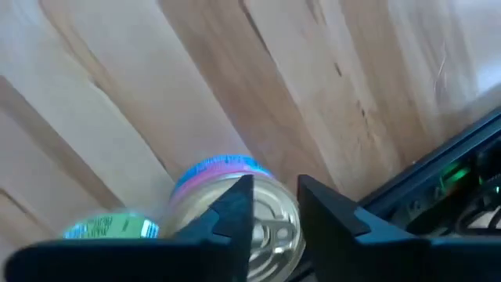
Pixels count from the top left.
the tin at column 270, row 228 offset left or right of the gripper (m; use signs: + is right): -0.002
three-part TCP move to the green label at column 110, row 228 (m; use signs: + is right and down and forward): -0.096, +0.044, +0.025
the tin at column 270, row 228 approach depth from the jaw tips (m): 0.026
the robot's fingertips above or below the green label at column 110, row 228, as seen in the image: above
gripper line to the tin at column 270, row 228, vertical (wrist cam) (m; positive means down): +0.044
